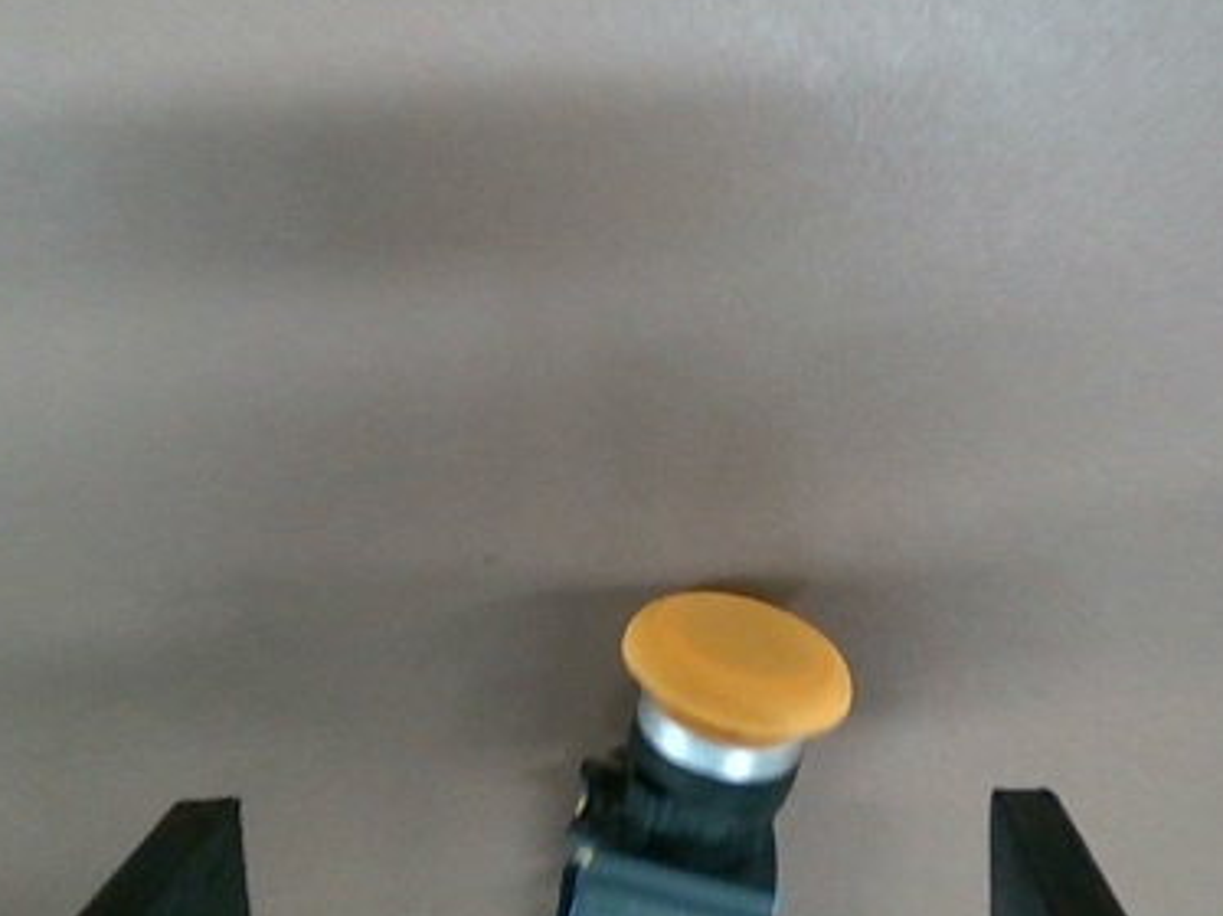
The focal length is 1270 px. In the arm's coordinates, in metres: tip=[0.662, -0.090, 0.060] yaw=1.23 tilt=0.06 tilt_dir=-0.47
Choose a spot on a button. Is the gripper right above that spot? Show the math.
Button: pixel (701, 826)
Going straight down, the gripper lands at: (634, 677)
Error right in the picture: about 0.011 m
Error up in the picture: about -0.024 m
Picture right, in the arm's axes = (cos(yaw), sin(yaw)) = (cos(1.23), sin(1.23)) = (0.334, 0.942)
Picture up, in the arm's axes = (-sin(yaw), cos(yaw)) = (-0.942, 0.334)
Move = error right * picture right + error up * picture up = 0.011 * (0.334, 0.942) + (-0.024) * (-0.942, 0.334) = (0.026, 0.002) m
Goal = tip + move = (0.662, -0.090) + (0.026, 0.002) = (0.688, -0.088) m
Length of the move = sqrt(0.026^2 + 0.002^2) = 0.026 m
Lined up (within 0.02 m)? 0.026 >= 0.02, so no
